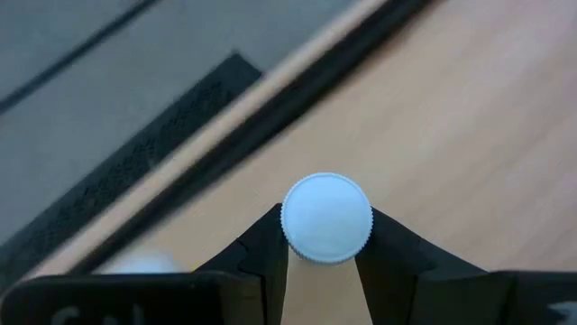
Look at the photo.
### How wide is the small white-capped bottle at (326, 217), for grasping purposes?
26mm

### Say the depth of the white cap at (326, 257).
78mm

### Looking at this photo, what's the depth of the small white-capped bottle at (326, 217)?
81mm

